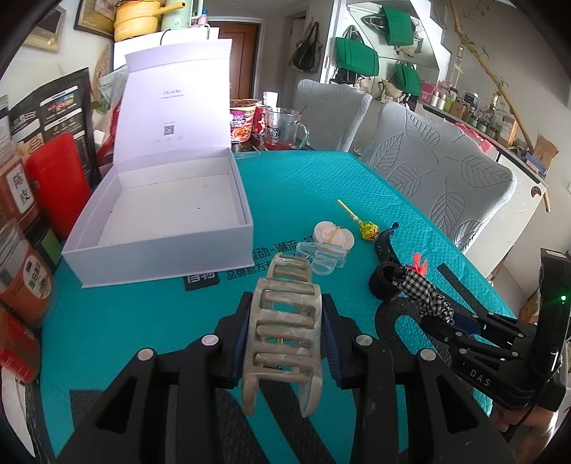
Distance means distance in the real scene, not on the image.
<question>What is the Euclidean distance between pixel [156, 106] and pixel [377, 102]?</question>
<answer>Around 227.7 cm.</answer>
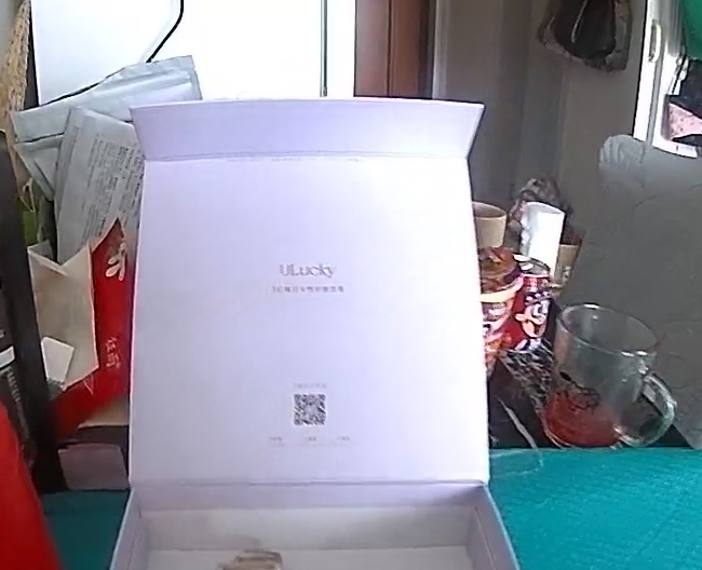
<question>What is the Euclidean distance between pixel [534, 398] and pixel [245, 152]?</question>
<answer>Around 34.8 cm.</answer>
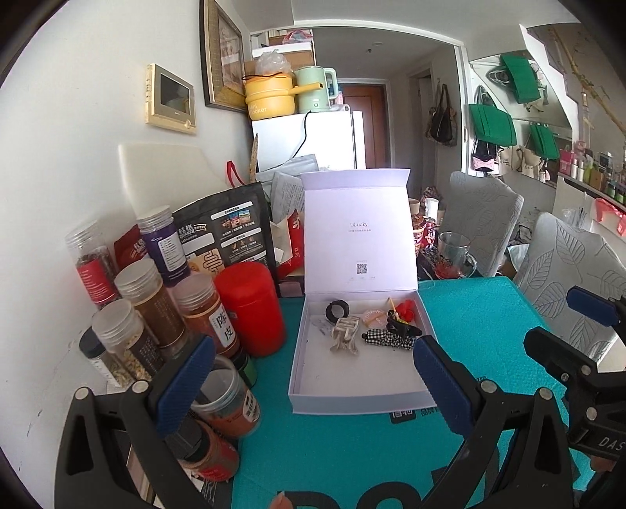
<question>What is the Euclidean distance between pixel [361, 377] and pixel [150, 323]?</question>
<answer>Around 31.1 cm.</answer>
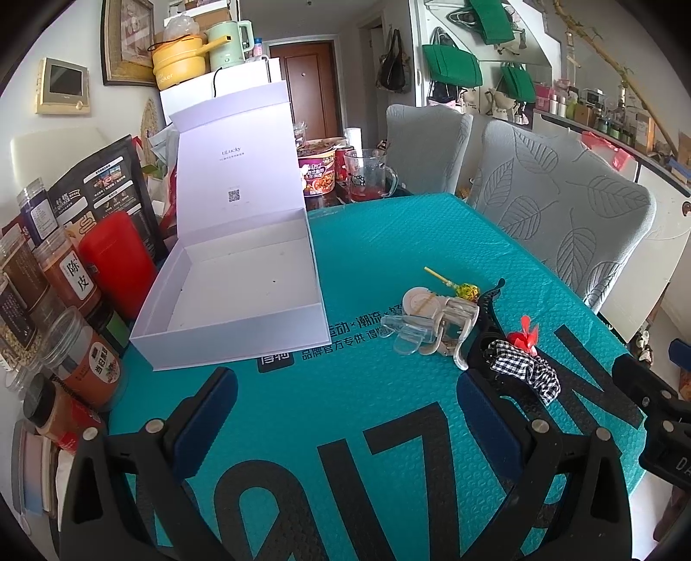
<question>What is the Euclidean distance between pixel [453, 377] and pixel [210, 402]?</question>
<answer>Around 20.9 cm.</answer>
